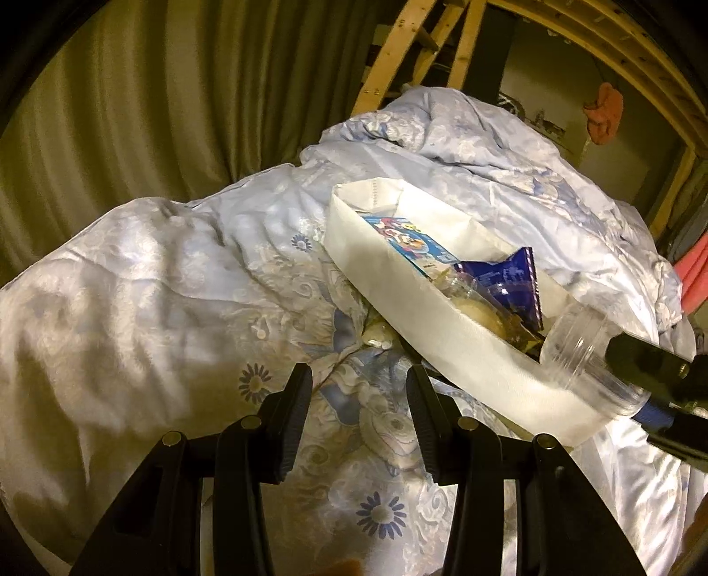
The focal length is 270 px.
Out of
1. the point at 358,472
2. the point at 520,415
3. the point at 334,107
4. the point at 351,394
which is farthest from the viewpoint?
the point at 334,107

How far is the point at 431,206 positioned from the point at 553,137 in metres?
1.948

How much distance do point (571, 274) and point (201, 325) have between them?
0.495 meters

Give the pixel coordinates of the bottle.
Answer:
[584,359]

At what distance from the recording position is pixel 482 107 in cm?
44.8

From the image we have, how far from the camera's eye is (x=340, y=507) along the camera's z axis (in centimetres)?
10.4

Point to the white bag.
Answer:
(443, 332)

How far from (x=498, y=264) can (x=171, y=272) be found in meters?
0.258

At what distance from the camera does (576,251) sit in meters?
0.350

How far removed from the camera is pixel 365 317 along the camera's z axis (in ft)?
0.833

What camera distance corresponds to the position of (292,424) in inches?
3.37

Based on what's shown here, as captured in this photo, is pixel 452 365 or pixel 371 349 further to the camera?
pixel 371 349

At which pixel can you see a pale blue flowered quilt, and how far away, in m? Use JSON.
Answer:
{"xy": [177, 288], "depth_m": 0.150}

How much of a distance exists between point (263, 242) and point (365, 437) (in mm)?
186

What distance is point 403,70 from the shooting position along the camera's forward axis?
0.625 m

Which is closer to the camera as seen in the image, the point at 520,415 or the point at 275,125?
the point at 520,415

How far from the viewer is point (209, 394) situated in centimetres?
13.8

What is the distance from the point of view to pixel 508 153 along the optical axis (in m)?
0.424

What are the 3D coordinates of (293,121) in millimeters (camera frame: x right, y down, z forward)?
(-370, -1016, 1265)

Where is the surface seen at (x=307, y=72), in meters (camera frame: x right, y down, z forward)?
(-0.284, -1.259, 1.079)
